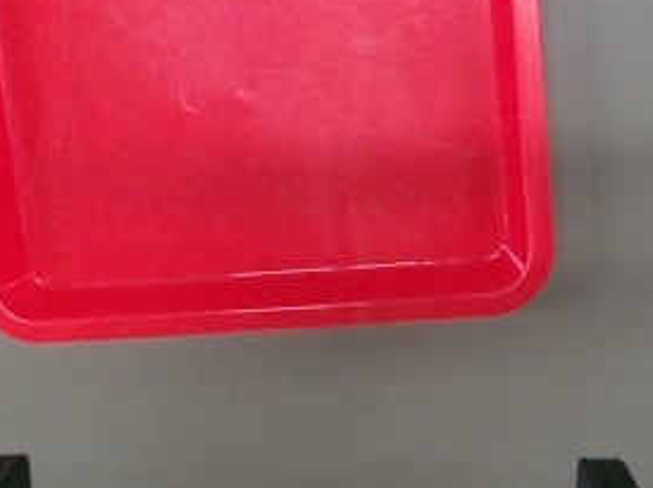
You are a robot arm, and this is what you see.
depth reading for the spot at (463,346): 55.1 centimetres.
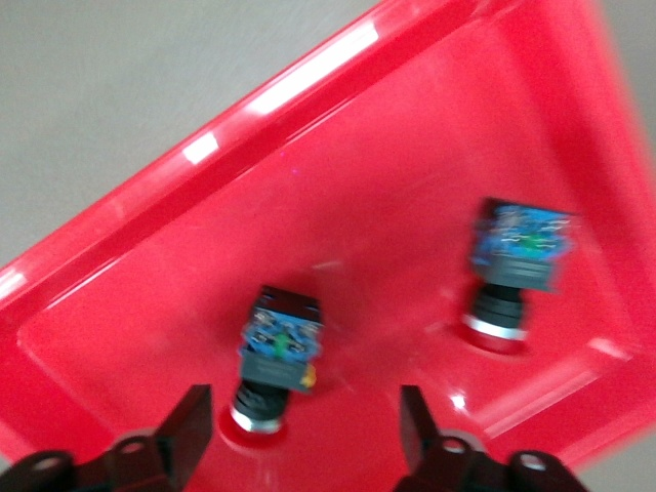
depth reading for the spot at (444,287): 21.8 centimetres.
